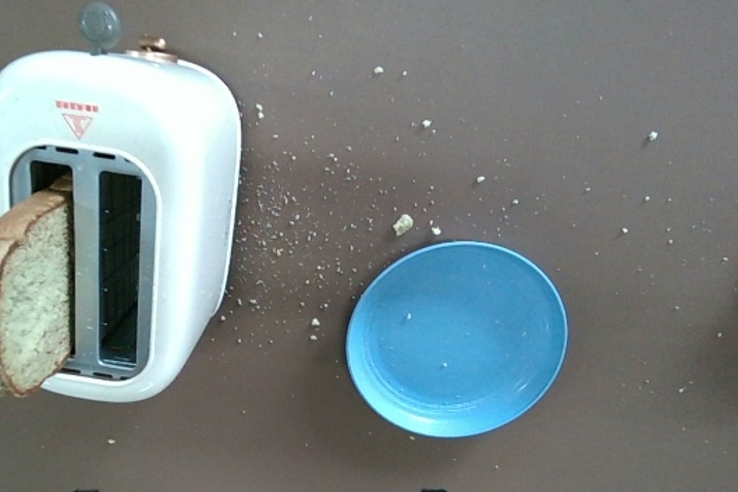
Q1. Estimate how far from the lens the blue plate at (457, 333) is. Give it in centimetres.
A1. Around 50.5 cm

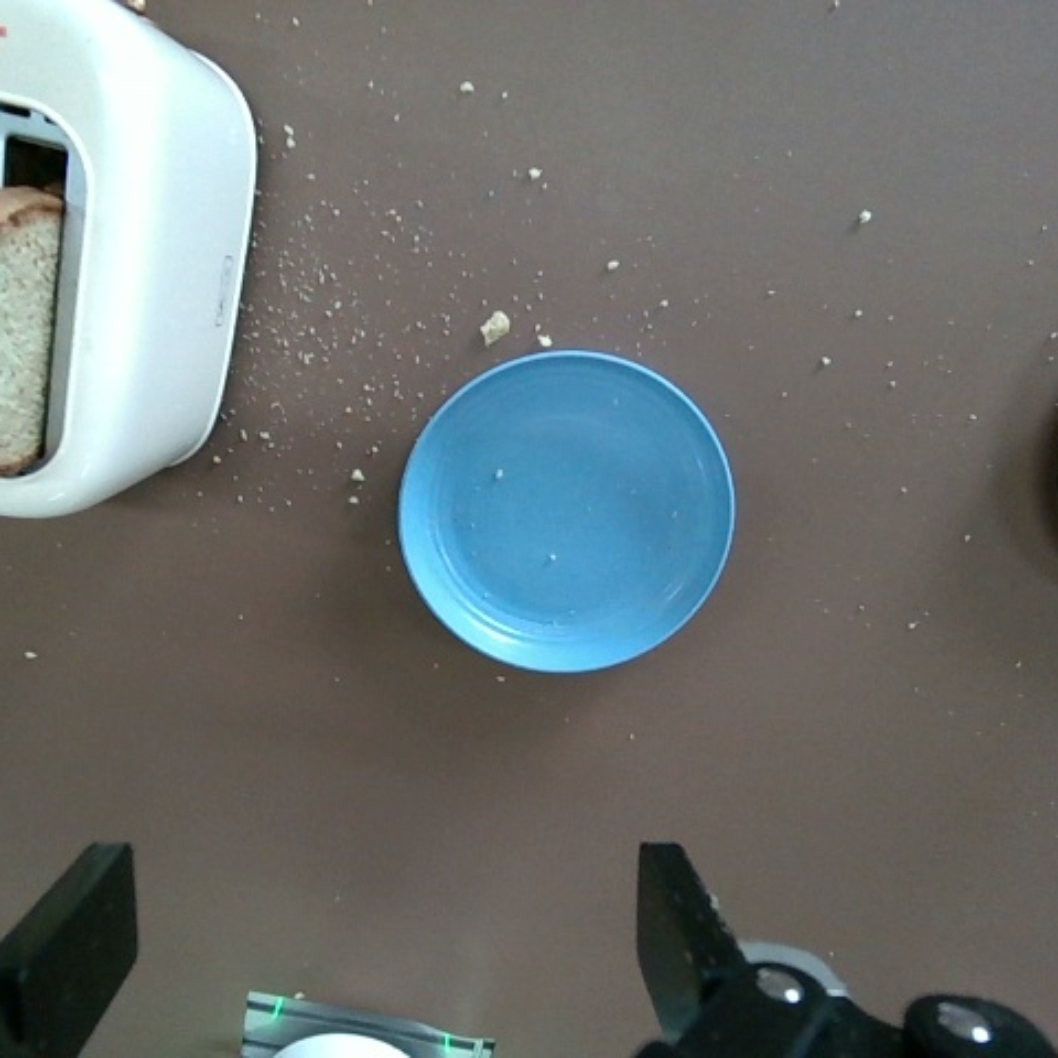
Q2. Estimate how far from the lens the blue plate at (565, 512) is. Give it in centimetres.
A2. Around 52.3 cm

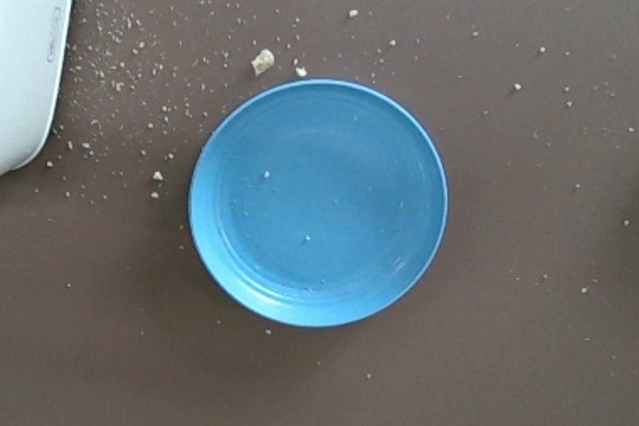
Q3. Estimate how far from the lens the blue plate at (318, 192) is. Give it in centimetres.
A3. Around 51.6 cm

